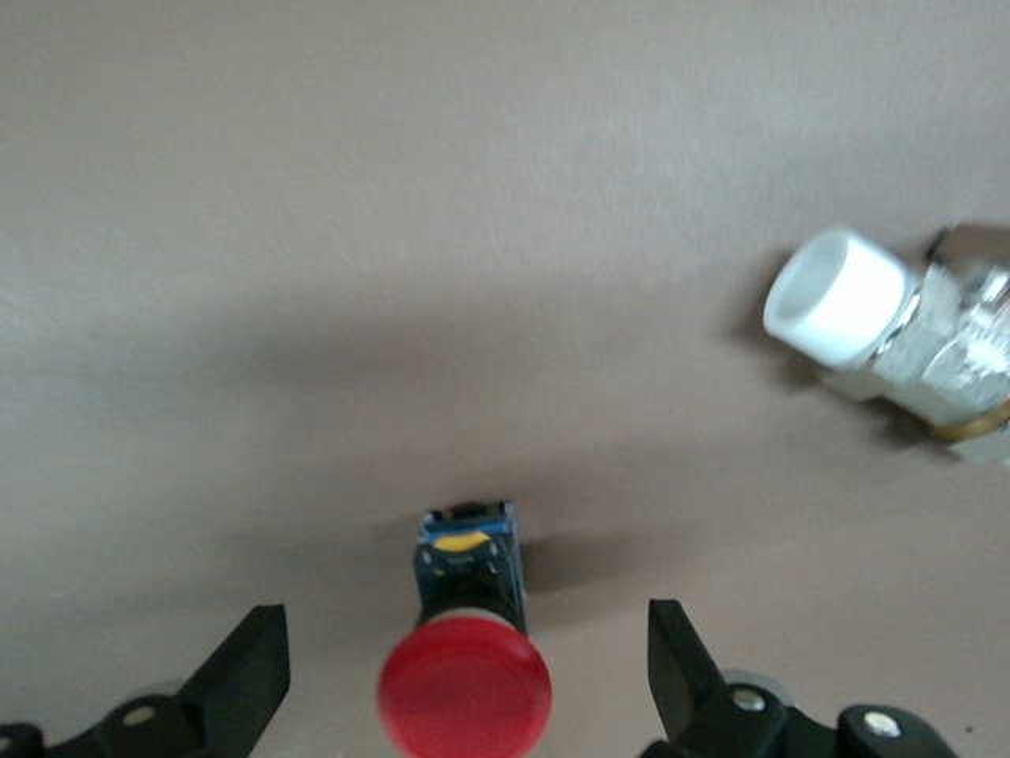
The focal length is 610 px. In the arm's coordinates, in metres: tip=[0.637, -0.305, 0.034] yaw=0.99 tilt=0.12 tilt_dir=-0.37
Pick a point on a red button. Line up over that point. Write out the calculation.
Red button: at (463, 695)
Going straight down, the gripper lands at: (471, 617)
Gap right in the image ≈ 0.000 m
Gap up in the image ≈ 0.002 m
Image right, in the arm's axes = (cos(yaw), sin(yaw)) = (cos(0.99), sin(0.99)) = (0.549, 0.836)
Image up, in the arm's axes = (-sin(yaw), cos(yaw)) = (-0.836, 0.549)
Move = gap right * image right + gap up * image up = 0.000 * (0.549, 0.836) + 0.002 * (-0.836, 0.549) = (-0.002, 0.001) m
Target = tip + move = (0.637, -0.305) + (-0.002, 0.001) = (0.635, -0.304) m
Distance to move = sqrt((-0.002)^2 + 0.001^2) = 0.002 m
Already lined up (within 0.02 m)? 0.002 < 0.02, so yes
